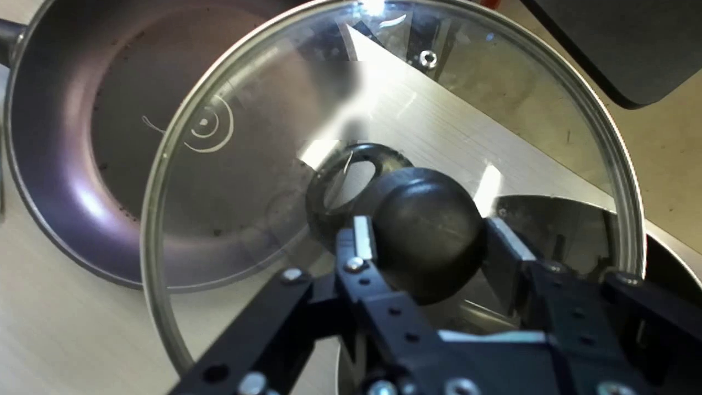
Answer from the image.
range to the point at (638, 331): 11 centimeters
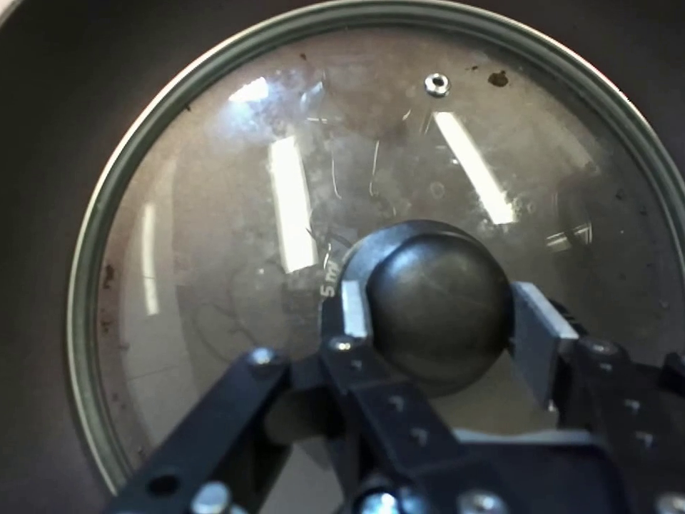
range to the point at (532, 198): 22 centimeters
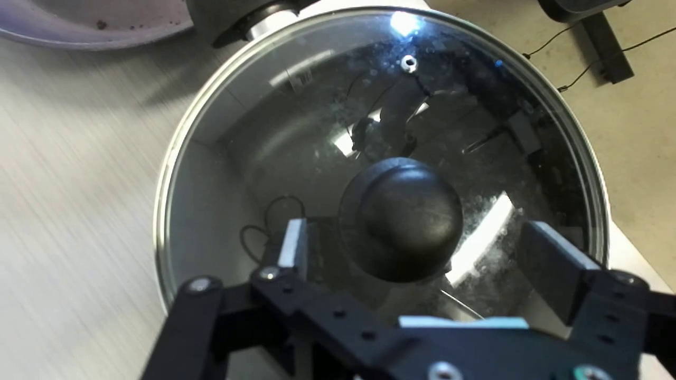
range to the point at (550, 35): 141 centimeters
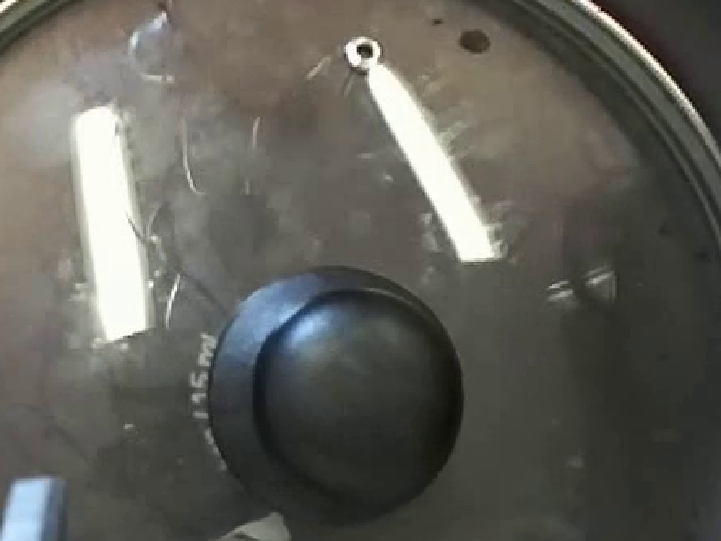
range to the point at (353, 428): 25 centimeters
